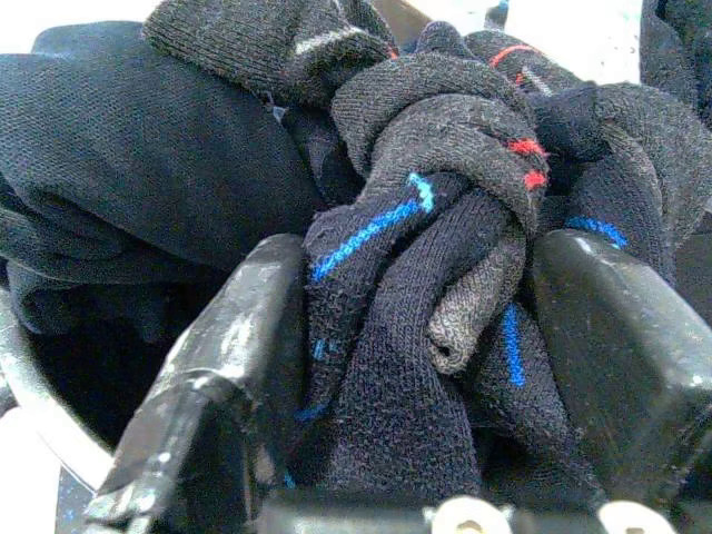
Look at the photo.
Prompt: So how far away from us is the spot at pixel (152, 174) in this picture (centimetres)? Digits only.
Response: 10.9

Prompt: Let me know the depth of the spot at pixel (615, 460). (Unit: centimetres) Digits only.
Response: 6.8

Prompt: What's the difference between how far the spot at pixel (322, 28) is and how far the spot at pixel (273, 317) is from the camera (centimetres)? Digits only.
Response: 4.2

Prompt: How far back from the lens is the spot at pixel (195, 340) (centimetres)? Digits only.
Response: 6.0

